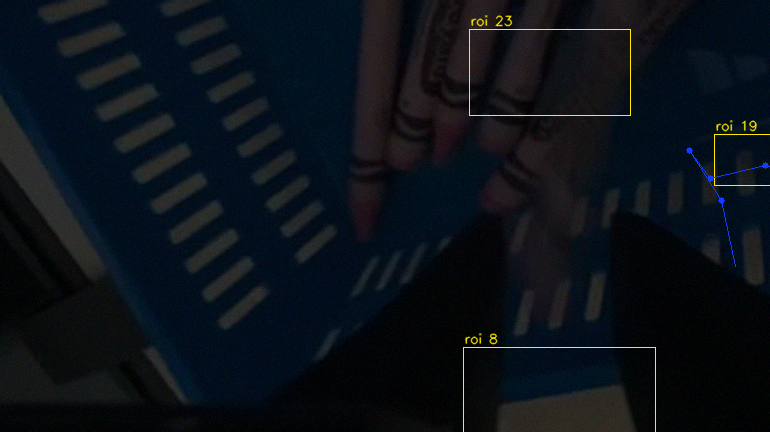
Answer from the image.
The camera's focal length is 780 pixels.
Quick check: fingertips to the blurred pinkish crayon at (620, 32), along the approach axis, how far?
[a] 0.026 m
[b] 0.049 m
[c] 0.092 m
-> [b]
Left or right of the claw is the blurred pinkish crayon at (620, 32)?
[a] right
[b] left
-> [a]
